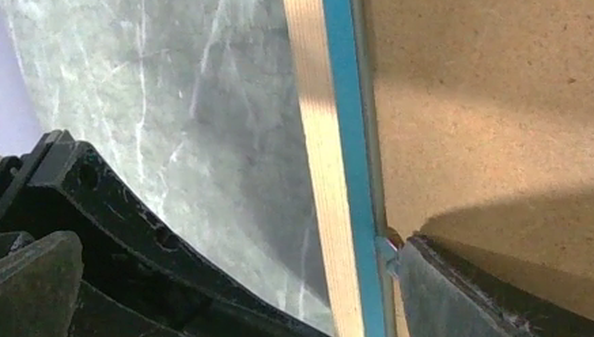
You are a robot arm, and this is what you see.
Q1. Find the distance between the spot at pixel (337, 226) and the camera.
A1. Approx. 16.8 cm

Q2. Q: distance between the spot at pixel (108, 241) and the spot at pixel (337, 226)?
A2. Approx. 7.0 cm

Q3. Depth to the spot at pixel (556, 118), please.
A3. Approx. 10.9 cm

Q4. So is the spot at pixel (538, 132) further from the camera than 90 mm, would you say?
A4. Yes

